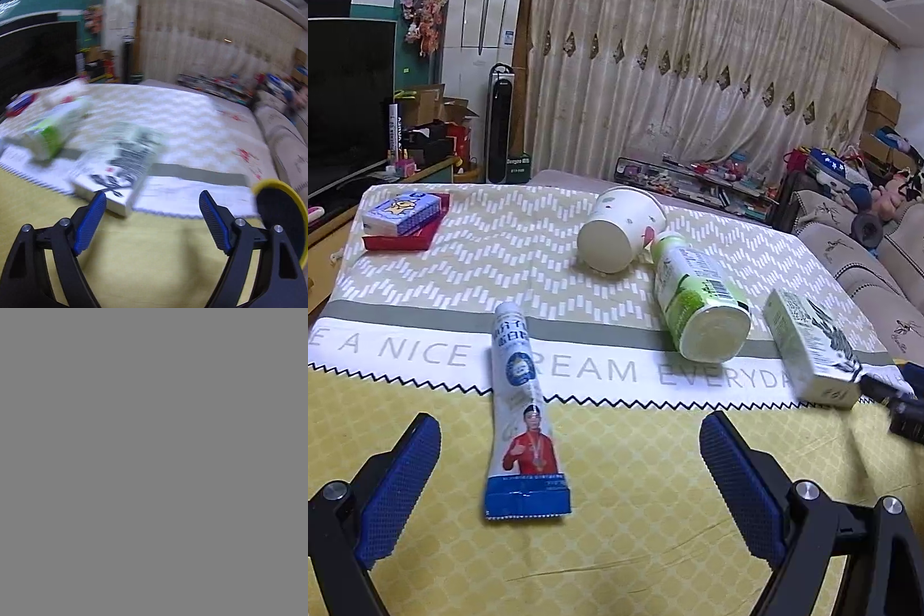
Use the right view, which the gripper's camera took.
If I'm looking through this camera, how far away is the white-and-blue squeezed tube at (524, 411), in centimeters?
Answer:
15.7 centimeters
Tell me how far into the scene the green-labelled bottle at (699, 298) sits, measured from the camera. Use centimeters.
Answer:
22.1 centimeters
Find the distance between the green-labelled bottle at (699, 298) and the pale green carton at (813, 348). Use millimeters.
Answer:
115 millimeters
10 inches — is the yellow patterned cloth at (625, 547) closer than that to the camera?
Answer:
Yes
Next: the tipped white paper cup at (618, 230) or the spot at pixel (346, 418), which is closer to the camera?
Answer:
The spot at pixel (346, 418)
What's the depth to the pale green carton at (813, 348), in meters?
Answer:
0.248 meters
